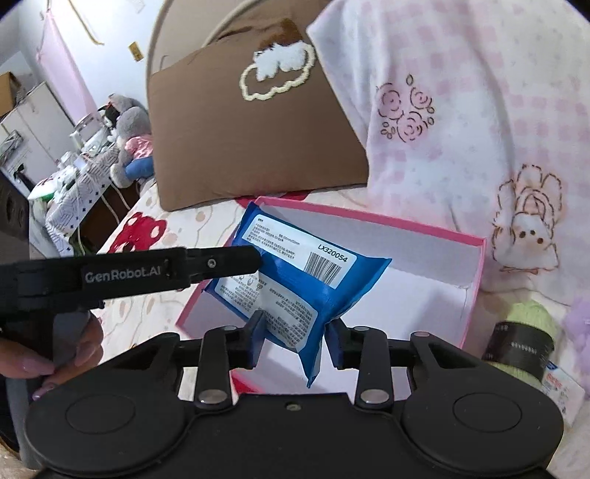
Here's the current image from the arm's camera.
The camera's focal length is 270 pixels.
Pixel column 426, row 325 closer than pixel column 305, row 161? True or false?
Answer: true
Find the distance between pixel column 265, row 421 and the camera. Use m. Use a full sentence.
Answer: Pixel column 265, row 421 has a depth from the camera of 0.05 metres.
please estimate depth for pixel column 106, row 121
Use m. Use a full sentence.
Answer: The depth of pixel column 106, row 121 is 1.04 metres.
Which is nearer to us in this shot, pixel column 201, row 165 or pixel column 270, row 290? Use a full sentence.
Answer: Between pixel column 270, row 290 and pixel column 201, row 165, the nearer to the camera turns out to be pixel column 270, row 290.
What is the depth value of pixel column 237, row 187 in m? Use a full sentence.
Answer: In this image, the depth of pixel column 237, row 187 is roughly 0.51 metres.
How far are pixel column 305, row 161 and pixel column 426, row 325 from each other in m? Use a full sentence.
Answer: In the real scene, pixel column 305, row 161 and pixel column 426, row 325 are separated by 0.29 metres, point to point.
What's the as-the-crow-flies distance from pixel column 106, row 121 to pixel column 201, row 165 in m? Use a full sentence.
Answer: From pixel column 106, row 121 to pixel column 201, row 165 it is 1.05 metres.
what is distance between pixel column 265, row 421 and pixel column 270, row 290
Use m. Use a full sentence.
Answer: The straight-line distance between pixel column 265, row 421 and pixel column 270, row 290 is 0.10 metres.
